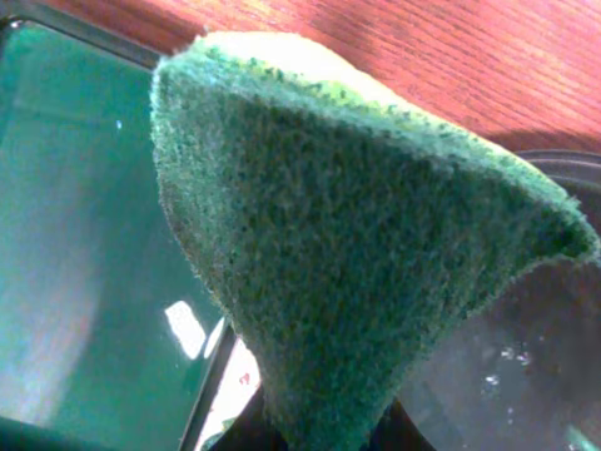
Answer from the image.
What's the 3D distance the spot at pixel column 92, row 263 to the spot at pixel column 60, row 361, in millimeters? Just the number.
69
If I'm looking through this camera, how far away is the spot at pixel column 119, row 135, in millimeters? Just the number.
248
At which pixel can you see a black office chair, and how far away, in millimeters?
not in this picture
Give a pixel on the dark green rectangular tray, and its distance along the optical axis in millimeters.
column 45, row 262, 258 mm
